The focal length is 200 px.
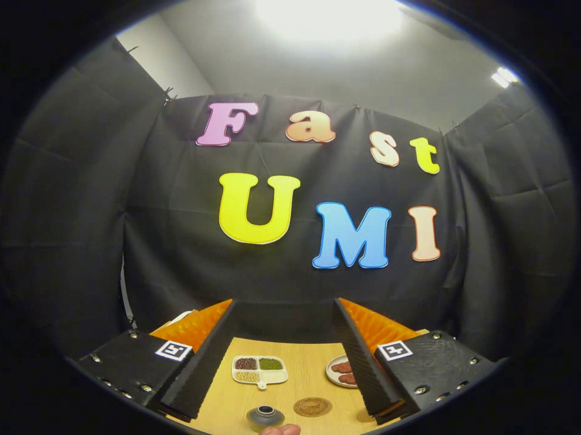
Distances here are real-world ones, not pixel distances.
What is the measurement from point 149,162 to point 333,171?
83.2 cm

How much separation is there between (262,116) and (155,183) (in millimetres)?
599

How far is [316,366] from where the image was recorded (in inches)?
15.56

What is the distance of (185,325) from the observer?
9.6 centimetres

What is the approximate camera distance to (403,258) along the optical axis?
738 mm

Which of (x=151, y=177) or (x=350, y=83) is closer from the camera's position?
(x=151, y=177)

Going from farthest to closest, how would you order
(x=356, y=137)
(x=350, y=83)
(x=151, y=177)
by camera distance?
(x=350, y=83), (x=356, y=137), (x=151, y=177)

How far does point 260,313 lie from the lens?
2.109 feet

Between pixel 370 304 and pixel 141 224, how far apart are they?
101.4cm

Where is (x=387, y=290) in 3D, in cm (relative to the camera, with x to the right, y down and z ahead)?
(40.7, 34.4, 70.5)

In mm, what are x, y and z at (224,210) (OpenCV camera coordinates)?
(-239, -30, 695)

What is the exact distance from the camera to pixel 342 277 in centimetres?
69.9

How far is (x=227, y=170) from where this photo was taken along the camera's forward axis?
2.435 ft

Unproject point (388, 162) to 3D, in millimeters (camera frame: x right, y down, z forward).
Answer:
(463, -305, 829)

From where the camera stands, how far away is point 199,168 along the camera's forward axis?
732 mm

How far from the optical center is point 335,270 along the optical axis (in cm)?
70.0

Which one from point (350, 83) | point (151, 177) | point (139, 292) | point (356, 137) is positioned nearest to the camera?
point (139, 292)

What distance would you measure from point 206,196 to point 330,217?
0.482 metres

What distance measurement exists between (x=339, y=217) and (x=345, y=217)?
23mm

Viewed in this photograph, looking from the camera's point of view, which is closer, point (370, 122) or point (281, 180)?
point (281, 180)

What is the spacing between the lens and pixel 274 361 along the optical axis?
41.7 cm

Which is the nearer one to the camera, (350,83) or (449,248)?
(449,248)

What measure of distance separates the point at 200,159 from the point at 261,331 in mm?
834
